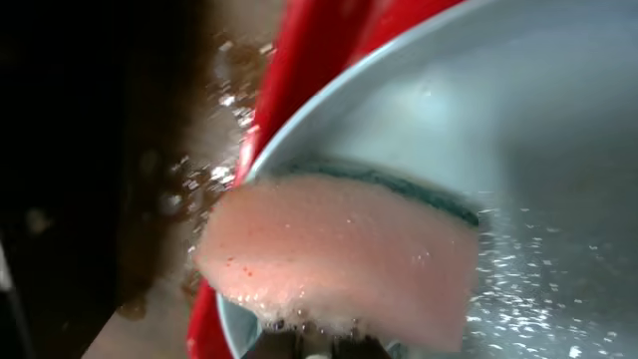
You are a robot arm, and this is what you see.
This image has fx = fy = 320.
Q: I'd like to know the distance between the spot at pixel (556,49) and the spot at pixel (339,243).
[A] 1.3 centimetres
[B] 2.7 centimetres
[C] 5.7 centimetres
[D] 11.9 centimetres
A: C
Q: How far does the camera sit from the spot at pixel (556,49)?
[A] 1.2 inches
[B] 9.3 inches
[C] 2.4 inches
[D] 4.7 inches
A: C
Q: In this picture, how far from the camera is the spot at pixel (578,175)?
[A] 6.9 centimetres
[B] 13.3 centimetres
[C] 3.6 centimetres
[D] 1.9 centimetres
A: A
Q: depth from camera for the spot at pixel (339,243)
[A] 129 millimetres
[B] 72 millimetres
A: B
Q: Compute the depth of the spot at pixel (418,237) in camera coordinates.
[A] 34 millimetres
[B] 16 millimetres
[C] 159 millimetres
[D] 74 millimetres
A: D
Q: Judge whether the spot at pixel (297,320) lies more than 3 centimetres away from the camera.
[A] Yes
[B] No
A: A
